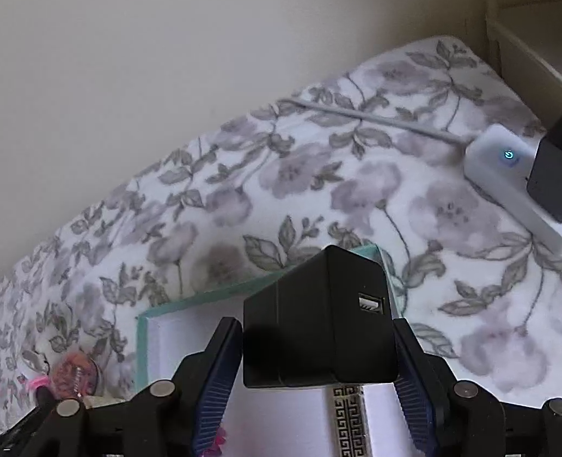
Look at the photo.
Q1. how far away is the spot at pixel 437,391 from the camera in this shot
Measure in mm. Number only.
A1. 69

Q2. how far away is the spot at pixel 500,286 from the camera in this shot
Measure in mm. Number only.
A2. 201

Q3. how far away is the spot at pixel 471,70 from the camera in this shot
Measure in mm. Number only.
A3. 302

